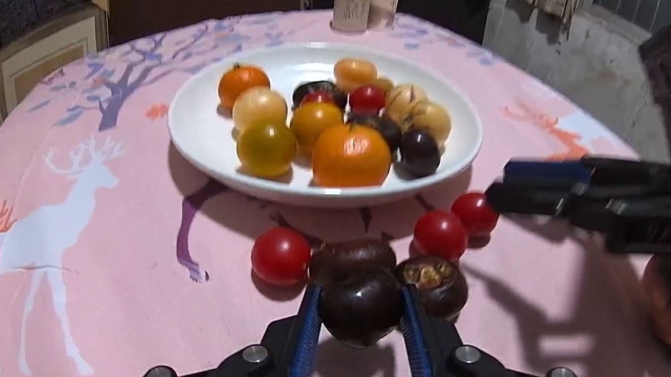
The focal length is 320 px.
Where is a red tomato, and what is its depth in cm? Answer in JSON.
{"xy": [279, 251], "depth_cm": 14.9}
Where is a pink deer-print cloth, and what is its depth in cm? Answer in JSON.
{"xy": [99, 261], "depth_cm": 14.6}
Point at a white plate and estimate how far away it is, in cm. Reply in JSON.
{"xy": [201, 134], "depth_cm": 22.2}
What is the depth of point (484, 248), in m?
0.196
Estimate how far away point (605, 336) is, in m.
0.151
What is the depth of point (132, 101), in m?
0.280
